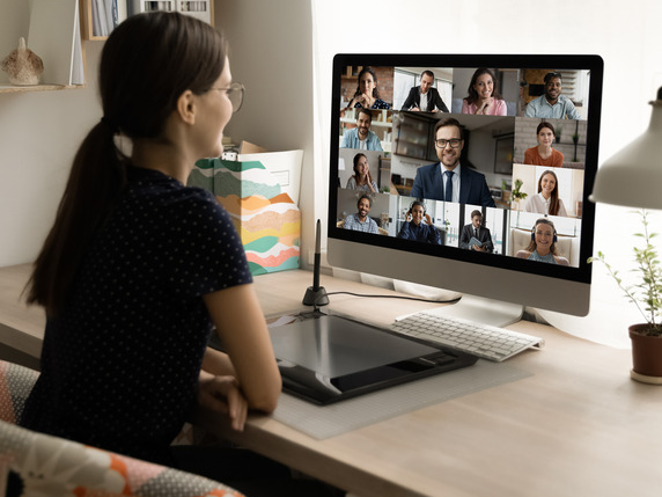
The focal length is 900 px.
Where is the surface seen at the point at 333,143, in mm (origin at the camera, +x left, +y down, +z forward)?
(-6, -228, 1961)

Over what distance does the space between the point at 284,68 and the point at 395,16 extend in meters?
0.43

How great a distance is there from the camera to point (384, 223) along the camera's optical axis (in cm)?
188

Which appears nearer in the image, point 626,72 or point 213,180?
point 626,72

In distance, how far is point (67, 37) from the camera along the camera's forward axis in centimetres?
212

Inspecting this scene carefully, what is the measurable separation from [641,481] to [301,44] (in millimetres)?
1578

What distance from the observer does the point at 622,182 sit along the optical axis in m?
1.24

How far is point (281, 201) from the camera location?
7.65 ft

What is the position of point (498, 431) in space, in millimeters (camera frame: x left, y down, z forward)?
(-238, 260, 1287)

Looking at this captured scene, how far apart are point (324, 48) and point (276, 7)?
9.7 inches

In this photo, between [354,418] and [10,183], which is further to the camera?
[10,183]

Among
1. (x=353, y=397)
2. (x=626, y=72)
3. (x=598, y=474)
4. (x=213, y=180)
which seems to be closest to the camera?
(x=598, y=474)

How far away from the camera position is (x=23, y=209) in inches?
93.3

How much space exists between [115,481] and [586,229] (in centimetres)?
93

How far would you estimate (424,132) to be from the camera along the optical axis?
5.75 ft

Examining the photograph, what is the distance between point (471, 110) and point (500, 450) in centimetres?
70

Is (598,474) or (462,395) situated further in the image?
(462,395)

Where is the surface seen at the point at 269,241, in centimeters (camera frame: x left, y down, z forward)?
(16, -2, 230)

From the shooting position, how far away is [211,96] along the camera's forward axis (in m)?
1.40

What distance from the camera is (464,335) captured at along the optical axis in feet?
5.65

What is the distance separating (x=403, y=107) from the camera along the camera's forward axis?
1.80 meters

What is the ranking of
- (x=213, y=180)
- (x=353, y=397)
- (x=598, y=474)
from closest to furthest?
1. (x=598, y=474)
2. (x=353, y=397)
3. (x=213, y=180)

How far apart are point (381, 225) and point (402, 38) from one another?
19.5 inches
